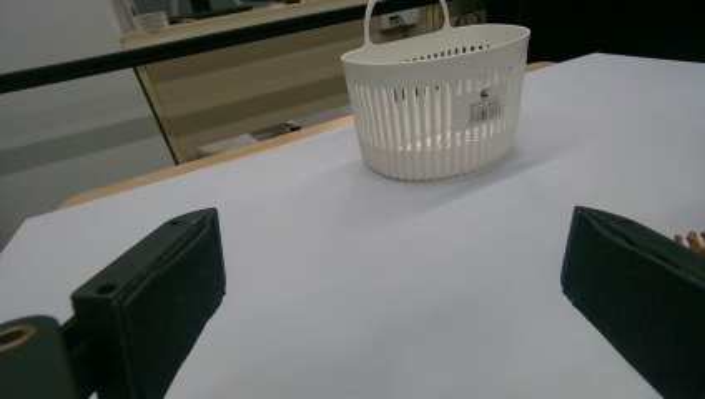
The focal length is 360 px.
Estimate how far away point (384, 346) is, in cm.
17.7
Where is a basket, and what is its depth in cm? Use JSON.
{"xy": [441, 107], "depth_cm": 26.8}
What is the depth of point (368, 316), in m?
0.195
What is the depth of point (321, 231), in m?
0.270
